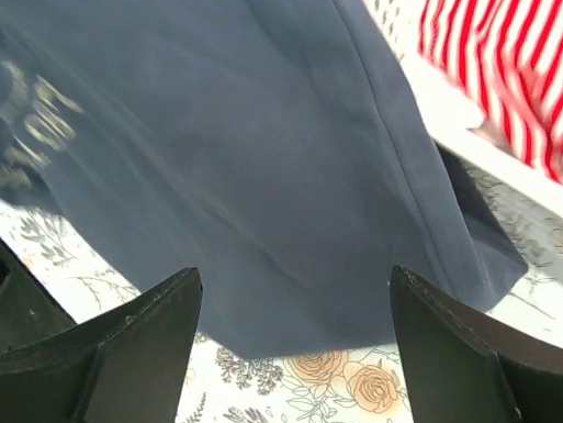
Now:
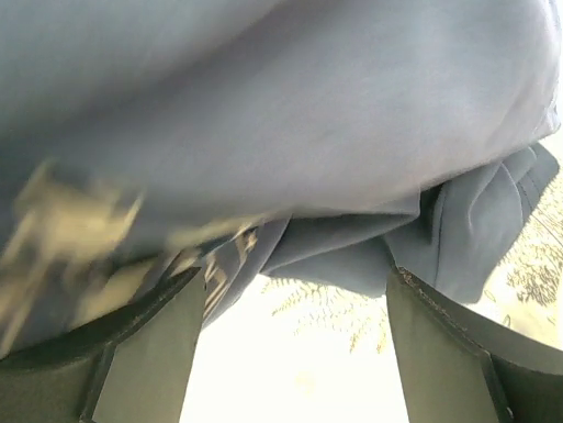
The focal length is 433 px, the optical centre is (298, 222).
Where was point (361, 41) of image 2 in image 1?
out of view
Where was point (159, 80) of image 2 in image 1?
out of view
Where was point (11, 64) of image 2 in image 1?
out of view
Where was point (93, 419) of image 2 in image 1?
on the gripper
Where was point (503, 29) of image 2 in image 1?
out of view
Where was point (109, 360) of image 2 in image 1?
on the gripper
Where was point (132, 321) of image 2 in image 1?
on the gripper
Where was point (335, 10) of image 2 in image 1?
out of view
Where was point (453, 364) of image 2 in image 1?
on the gripper
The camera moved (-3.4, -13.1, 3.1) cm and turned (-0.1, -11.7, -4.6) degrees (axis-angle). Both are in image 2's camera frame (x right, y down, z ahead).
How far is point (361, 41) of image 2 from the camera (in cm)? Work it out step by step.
In image 1: out of view, so can't triangulate
Depth by eye: about 10.3 cm
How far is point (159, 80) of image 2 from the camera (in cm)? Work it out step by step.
In image 1: out of view, so can't triangulate
Depth by eye: about 8.2 cm
